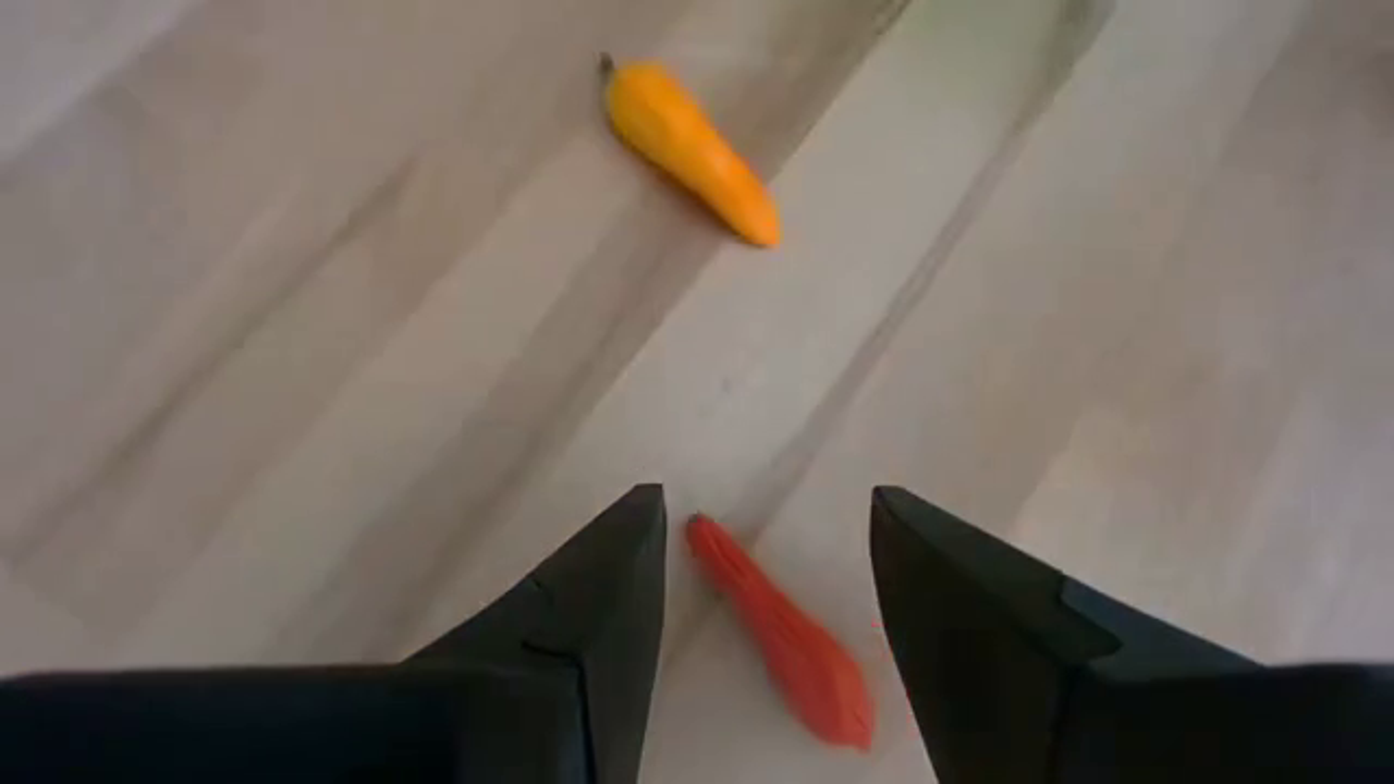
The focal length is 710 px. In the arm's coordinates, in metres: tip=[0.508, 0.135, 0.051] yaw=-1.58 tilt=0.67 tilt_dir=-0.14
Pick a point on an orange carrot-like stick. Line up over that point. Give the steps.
Orange carrot-like stick: pixel (815, 674)
Where the gripper would land: (730, 542)
Offset right in the picture ≈ 0.017 m
Offset up in the picture ≈ -0.027 m
Picture right, in the arm's axes = (cos(yaw), sin(yaw)) = (cos(-1.58), sin(-1.58)) = (-0.009, -1.000)
Picture up, in the arm's axes = (-sin(yaw), cos(yaw)) = (1.000, -0.009)
Move = offset right · picture right + offset up · picture up = 0.017 · (-0.009, -1.000) + (-0.027) · (1.000, -0.009) = (-0.027, -0.017) m
New position = tip + move = (0.508, 0.135) + (-0.027, -0.017) = (0.481, 0.118) m
Length of the move = √((-0.027)² + (-0.017)²) = 0.032 m
Lined up to begin with (within 0.02 m)? 0.032 ≥ 0.02, so no
